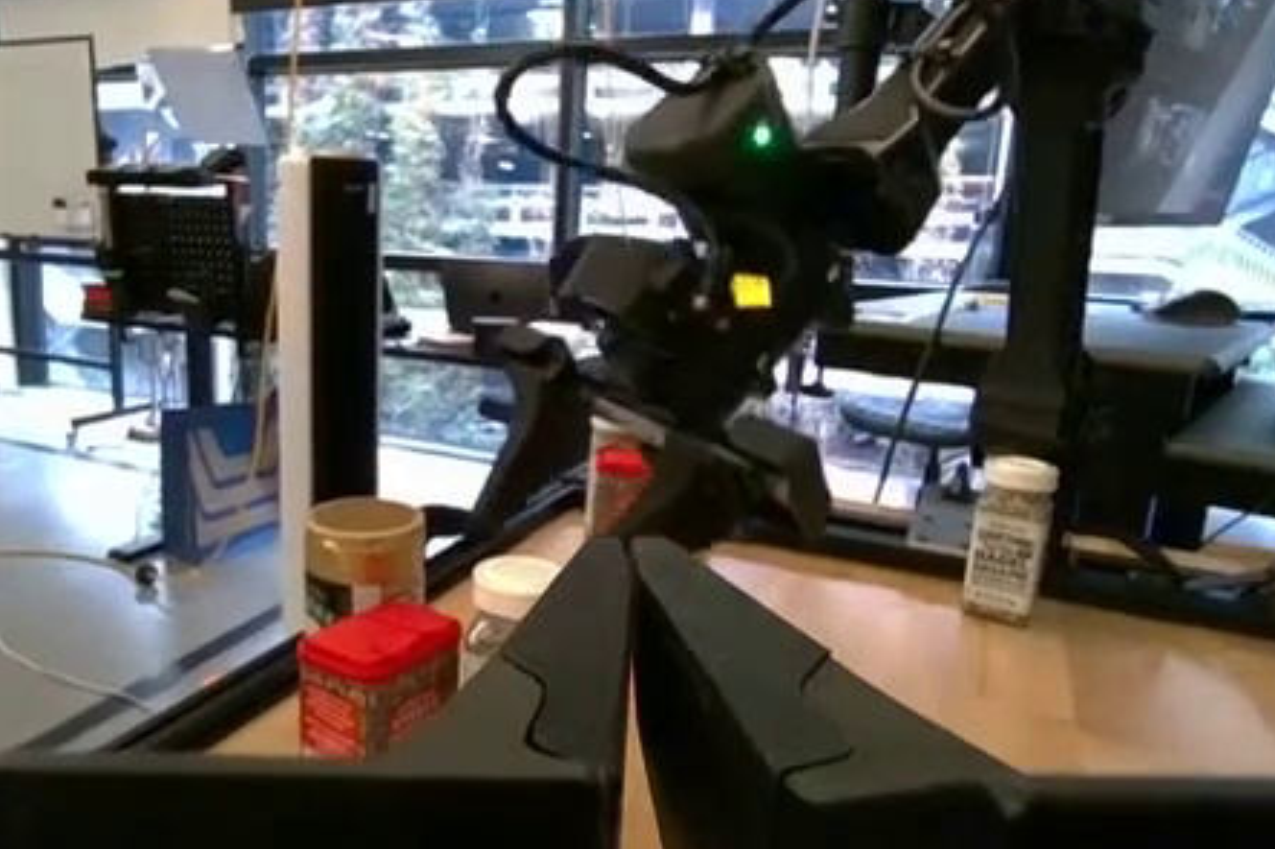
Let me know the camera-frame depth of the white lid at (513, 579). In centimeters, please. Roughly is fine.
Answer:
40cm
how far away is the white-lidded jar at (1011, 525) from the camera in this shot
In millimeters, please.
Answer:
621mm
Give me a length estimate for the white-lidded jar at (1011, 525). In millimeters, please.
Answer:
107mm
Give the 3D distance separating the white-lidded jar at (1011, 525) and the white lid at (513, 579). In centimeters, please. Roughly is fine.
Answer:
40cm
